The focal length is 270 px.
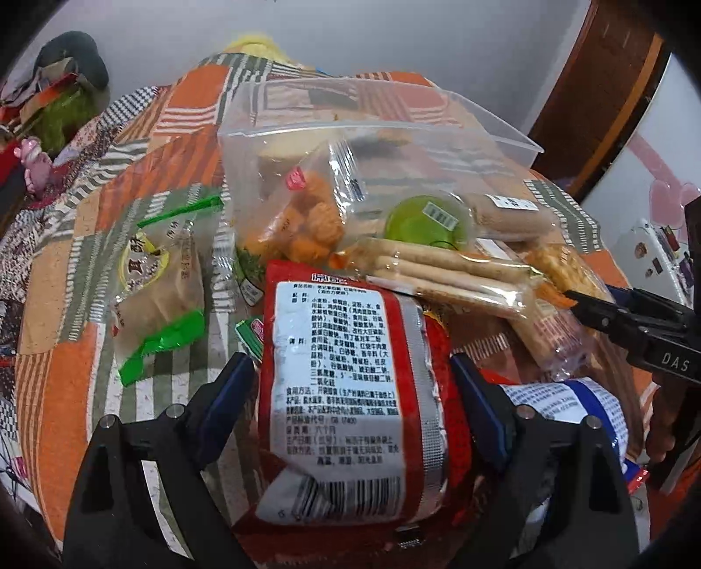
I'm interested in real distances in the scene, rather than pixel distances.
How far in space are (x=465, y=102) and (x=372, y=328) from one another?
0.30 meters

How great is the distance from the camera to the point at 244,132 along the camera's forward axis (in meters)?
0.12

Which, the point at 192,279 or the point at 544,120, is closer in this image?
the point at 192,279

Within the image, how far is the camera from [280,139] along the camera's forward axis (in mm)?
127

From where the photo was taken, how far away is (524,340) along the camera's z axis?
0.12 m

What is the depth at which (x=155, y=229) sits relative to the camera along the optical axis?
124 millimetres

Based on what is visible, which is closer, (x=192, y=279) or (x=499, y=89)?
(x=192, y=279)

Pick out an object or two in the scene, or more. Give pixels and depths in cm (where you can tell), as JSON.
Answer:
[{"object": "wooden door", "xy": [604, 88]}, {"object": "green round snack", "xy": [425, 223], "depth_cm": 13.6}, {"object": "red snack packet", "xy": [346, 394], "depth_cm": 7.7}, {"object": "green-trimmed pastry bag", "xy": [154, 280], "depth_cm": 10.9}, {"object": "orange puff bag", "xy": [307, 219], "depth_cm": 12.7}, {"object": "stick-biscuit pack", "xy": [447, 276], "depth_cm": 10.6}]

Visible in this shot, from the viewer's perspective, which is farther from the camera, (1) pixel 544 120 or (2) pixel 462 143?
(1) pixel 544 120

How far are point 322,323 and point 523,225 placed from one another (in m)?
0.18

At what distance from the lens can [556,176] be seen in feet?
4.84

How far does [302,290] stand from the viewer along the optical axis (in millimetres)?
98

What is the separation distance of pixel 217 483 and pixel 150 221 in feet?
0.52

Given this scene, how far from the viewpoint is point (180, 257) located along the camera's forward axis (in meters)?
0.12

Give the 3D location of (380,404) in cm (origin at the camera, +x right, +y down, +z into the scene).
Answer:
(0.9, 3.7, 7.7)

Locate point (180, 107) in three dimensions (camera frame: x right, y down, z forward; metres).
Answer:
(-0.341, -0.352, 0.367)

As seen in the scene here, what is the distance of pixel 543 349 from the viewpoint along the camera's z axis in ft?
0.34
